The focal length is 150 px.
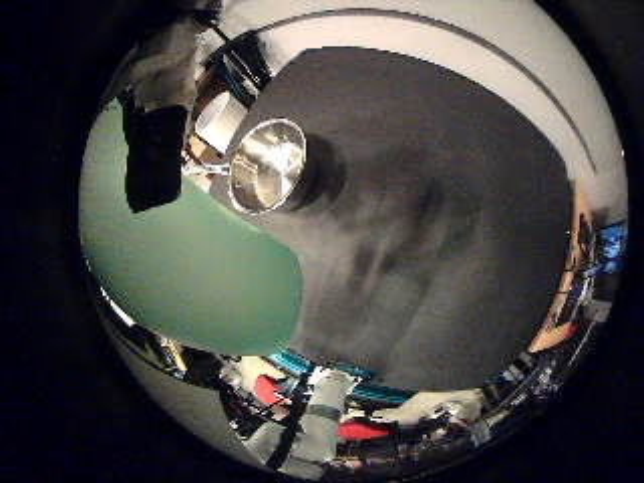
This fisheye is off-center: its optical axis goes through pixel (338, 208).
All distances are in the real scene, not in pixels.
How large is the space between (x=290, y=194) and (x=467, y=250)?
1.112 feet

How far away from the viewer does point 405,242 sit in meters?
0.269

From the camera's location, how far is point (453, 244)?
251mm

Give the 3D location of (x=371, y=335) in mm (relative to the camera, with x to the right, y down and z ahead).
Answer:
(38, 264, 249)

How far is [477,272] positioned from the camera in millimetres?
231

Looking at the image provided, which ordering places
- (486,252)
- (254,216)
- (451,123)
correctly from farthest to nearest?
(254,216) > (451,123) > (486,252)

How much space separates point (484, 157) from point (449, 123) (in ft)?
0.363

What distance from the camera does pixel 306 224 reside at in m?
0.308

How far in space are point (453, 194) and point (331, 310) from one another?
1.117 ft

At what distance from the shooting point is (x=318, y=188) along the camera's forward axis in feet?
1.035

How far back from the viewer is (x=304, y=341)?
0.269 m

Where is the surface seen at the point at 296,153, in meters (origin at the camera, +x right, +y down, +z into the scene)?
(-0.121, -0.112, 0.308)

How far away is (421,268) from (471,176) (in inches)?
8.47

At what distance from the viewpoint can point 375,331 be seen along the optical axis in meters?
0.249

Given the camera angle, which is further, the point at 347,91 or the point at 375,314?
the point at 347,91

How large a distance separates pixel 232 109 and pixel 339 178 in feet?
2.851

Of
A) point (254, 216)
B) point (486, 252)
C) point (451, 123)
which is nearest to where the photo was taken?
point (486, 252)

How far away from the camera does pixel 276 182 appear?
0.322 metres

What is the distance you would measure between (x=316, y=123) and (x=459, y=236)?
0.406m

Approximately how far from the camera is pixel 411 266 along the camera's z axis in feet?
0.853

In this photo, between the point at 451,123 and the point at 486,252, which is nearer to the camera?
the point at 486,252

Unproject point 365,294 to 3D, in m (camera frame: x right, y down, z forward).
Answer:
(0.024, 0.171, 0.266)
